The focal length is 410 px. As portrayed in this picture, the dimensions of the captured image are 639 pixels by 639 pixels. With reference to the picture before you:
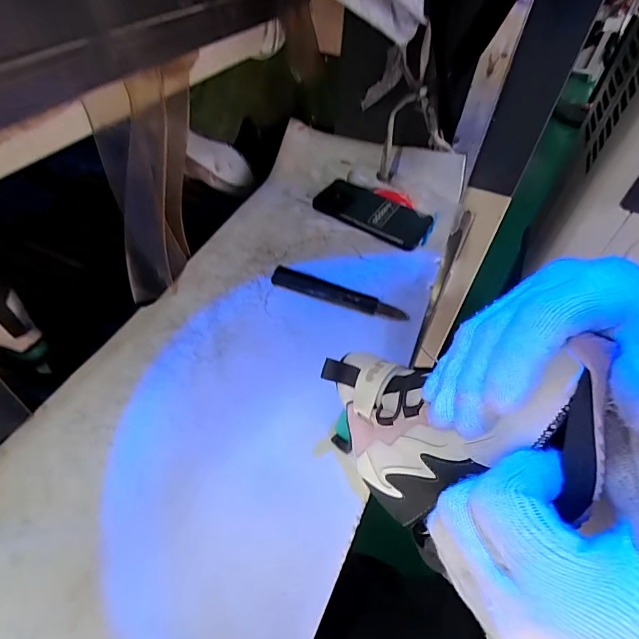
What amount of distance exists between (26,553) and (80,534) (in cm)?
3.7

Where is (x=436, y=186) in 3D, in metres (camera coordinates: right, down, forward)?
(0.166, -0.189, 0.596)

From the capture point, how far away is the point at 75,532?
0.31 meters

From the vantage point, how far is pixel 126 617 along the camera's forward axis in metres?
0.27

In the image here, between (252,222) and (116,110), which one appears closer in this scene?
(116,110)

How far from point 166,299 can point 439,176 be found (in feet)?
1.34

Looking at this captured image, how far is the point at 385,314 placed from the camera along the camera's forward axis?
48.6cm

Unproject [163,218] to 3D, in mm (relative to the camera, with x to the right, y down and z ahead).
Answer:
(-173, -111, 463)

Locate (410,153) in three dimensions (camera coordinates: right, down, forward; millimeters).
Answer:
(138, -251, 637)

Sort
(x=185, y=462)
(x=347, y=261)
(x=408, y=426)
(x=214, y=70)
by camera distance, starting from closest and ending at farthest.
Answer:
(x=408, y=426), (x=185, y=462), (x=214, y=70), (x=347, y=261)

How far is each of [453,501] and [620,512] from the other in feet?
0.23

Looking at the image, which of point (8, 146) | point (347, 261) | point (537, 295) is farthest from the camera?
point (347, 261)

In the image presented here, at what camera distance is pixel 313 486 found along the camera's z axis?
0.35 m

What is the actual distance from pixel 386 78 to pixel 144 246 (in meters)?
0.39

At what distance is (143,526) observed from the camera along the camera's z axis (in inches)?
12.15

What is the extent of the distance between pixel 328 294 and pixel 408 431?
0.26 metres

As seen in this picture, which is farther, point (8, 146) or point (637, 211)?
point (637, 211)

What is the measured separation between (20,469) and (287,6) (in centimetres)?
57.7

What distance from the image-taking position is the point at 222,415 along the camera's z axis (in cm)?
38.7

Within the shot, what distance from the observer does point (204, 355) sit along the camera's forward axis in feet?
1.41

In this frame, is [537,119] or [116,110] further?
[537,119]

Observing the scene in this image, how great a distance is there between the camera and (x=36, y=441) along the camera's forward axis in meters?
0.35

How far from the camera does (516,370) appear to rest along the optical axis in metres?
0.18
